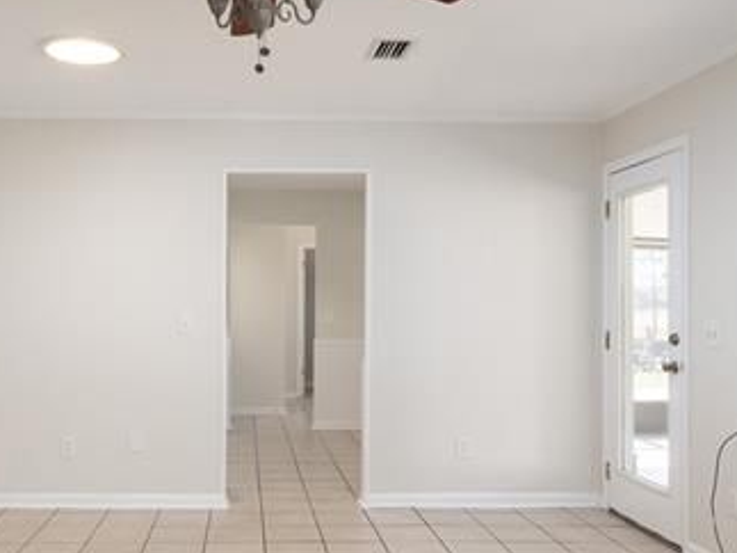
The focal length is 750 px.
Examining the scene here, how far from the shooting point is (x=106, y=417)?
14.4 ft

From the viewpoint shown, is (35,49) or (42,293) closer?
(35,49)

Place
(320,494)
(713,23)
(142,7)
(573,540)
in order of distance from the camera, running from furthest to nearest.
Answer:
(320,494) > (573,540) > (713,23) > (142,7)

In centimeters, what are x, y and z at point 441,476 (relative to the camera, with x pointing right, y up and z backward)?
(41, -124, -475)

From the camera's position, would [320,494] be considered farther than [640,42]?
Yes

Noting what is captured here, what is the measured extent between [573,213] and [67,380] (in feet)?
10.8

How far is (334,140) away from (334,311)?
10.8 ft

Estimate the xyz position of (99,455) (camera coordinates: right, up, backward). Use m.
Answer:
(-1.66, -1.09, -4.37)

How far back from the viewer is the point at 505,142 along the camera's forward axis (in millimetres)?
4851

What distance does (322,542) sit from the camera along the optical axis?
13.0 feet

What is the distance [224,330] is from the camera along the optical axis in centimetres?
445

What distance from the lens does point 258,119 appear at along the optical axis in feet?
15.0

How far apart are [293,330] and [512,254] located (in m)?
5.11

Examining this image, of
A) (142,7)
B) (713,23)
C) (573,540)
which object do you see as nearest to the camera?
(142,7)

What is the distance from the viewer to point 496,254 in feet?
15.8

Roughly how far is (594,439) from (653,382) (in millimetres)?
678

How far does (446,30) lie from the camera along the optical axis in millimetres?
3234

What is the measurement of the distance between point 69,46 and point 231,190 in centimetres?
396

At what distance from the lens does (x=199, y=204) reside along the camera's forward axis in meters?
4.50

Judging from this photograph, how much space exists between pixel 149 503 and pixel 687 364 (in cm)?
306

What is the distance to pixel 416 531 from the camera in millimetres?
4232

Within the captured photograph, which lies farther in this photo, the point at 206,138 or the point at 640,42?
the point at 206,138

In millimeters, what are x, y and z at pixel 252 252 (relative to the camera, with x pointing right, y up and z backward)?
(-1403, 278, -8604)
